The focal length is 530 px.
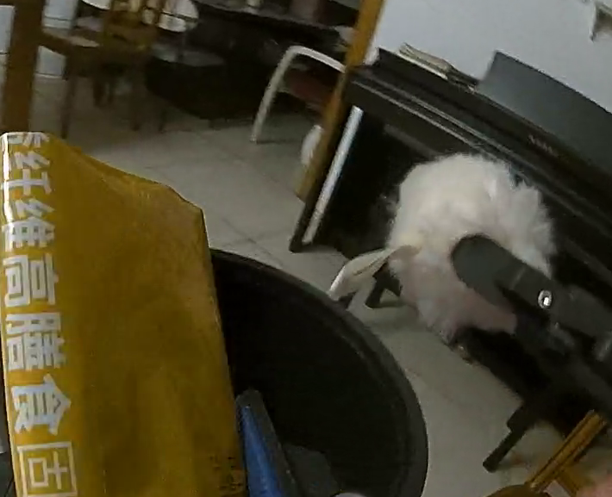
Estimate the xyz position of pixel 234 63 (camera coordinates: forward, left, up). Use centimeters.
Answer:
(314.1, 39.8, 114.2)

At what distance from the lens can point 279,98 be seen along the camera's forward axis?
142.40 inches

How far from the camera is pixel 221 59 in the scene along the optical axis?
9.750 ft

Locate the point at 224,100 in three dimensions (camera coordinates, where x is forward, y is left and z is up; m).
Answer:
(3.246, 0.481, 0.933)

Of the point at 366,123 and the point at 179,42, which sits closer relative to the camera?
the point at 366,123

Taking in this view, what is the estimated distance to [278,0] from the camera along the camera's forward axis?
13.361 feet

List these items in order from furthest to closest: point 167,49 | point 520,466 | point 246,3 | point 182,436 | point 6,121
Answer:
point 246,3, point 167,49, point 6,121, point 520,466, point 182,436

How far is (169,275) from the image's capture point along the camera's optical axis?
0.335 ft

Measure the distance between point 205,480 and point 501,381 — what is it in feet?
6.44

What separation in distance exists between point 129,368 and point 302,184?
105.98 inches

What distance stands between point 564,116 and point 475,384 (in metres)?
0.93

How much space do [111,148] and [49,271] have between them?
2519 mm

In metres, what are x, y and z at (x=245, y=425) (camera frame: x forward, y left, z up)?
(0.101, 0.011, -0.035)

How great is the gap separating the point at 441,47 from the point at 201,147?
1383mm

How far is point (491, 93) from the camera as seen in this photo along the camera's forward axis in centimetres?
167.8

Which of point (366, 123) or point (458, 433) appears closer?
point (458, 433)

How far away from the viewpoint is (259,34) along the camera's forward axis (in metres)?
3.36

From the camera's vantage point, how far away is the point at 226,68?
309.3 cm

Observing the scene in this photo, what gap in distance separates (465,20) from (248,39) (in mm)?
1668

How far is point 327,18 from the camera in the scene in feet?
14.11

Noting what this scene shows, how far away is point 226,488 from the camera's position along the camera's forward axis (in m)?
0.09

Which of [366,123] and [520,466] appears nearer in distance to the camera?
[520,466]

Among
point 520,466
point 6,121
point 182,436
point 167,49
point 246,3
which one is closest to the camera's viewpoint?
point 182,436
